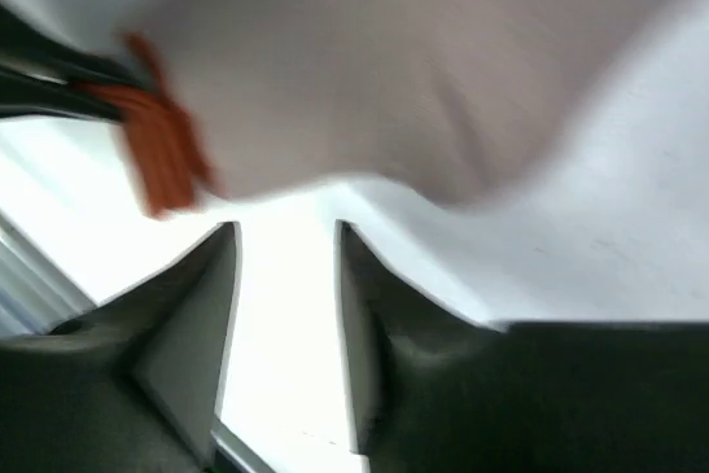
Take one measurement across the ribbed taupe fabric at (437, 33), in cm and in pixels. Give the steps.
Actual size ≈ 15.1 cm
Edges: (147, 33), (638, 33)
Size in the image = 638 - 147 = 491 px
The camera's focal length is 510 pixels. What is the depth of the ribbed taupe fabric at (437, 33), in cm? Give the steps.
Depth = focal length * actual size / size in the image = 510 * 15.1 / 491 = 15.7 cm
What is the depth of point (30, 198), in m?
0.270
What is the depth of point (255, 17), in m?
0.163
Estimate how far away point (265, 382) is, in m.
0.270
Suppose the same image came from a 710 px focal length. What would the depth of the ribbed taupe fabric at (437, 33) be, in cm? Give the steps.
Depth = focal length * actual size / size in the image = 710 * 15.1 / 491 = 21.8 cm
